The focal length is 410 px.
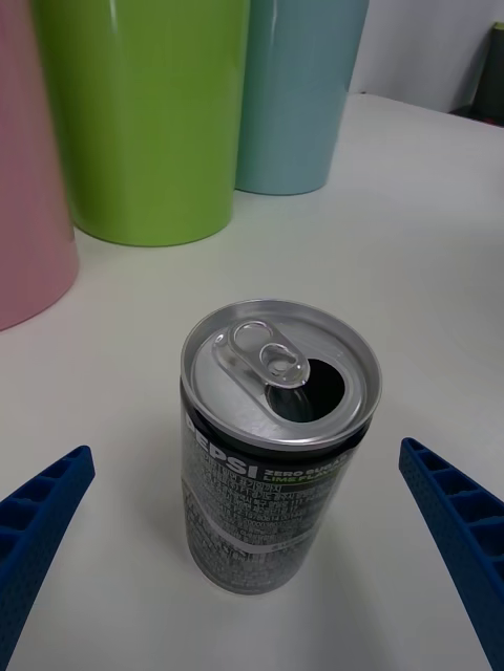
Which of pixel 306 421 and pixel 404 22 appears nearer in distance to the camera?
pixel 306 421

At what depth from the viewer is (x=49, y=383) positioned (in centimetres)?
22.7

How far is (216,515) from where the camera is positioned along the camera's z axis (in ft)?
0.403

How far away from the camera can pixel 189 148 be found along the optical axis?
29.6 centimetres

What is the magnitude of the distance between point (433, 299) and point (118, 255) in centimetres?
24.8

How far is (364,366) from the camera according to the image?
11.4cm

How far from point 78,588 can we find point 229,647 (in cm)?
6.0

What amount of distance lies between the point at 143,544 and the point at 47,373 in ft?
0.377

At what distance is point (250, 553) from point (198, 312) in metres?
0.179

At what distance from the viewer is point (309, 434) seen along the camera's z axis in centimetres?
9.6

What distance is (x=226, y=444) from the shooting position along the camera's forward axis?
99mm

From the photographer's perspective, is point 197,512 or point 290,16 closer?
point 197,512

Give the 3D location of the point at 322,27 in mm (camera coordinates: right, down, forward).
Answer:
(60, -258, 339)

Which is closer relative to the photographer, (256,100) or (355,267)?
(355,267)

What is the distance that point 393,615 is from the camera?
0.506 feet

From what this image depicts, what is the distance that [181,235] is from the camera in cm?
33.9

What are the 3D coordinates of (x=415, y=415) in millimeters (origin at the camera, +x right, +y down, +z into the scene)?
(92, 43, 228)

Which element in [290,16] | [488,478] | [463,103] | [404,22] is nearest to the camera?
[488,478]

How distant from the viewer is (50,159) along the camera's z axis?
23.9 cm

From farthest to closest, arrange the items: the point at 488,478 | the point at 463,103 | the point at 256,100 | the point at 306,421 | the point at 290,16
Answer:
the point at 463,103 > the point at 256,100 > the point at 290,16 > the point at 488,478 > the point at 306,421

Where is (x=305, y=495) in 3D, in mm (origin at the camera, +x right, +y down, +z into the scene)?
(14, 41, 106)

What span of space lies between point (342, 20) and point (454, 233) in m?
0.216

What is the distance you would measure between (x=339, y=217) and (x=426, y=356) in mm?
201
